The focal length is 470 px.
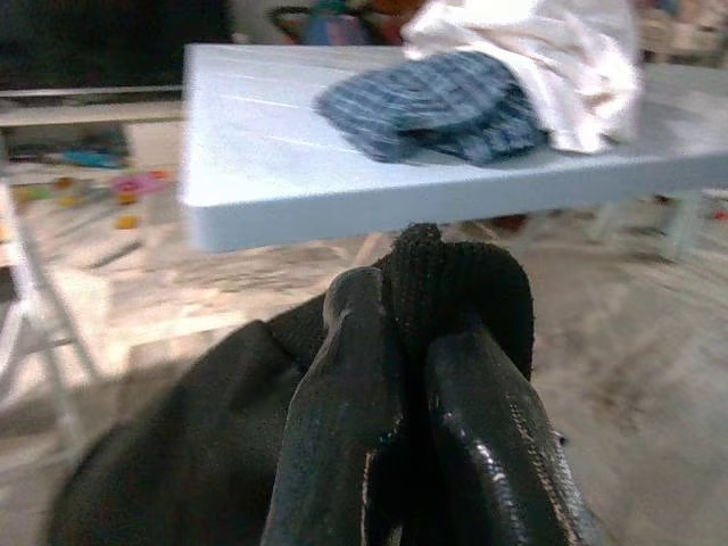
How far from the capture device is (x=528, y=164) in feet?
1.346

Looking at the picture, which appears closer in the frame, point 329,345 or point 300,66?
point 329,345

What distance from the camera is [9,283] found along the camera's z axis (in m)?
0.806

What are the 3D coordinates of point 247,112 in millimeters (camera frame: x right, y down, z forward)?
(-138, -186, 532)

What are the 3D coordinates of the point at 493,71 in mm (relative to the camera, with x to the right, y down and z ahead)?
(115, -184, 420)

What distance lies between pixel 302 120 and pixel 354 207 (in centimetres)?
18.7

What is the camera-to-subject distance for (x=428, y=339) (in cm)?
7.1

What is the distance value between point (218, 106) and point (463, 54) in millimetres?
292

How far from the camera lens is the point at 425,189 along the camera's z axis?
38.2 centimetres

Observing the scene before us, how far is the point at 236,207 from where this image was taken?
1.149 feet

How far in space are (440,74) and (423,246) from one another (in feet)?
1.321

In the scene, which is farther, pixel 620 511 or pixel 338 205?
pixel 620 511

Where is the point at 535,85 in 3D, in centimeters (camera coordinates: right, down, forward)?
(15.4, -17.1, 42.0)

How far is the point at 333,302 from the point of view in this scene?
8.3 centimetres

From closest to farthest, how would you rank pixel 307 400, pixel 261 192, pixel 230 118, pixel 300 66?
pixel 307 400 → pixel 261 192 → pixel 230 118 → pixel 300 66

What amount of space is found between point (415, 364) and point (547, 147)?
425mm

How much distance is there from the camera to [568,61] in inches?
17.34

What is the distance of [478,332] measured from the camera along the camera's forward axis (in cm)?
7.0

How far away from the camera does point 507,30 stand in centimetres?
45.8

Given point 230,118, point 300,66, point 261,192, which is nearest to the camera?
point 261,192

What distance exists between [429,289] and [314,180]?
0.325 metres

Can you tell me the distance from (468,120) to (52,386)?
797mm

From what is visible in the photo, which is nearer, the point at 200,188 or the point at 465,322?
the point at 465,322
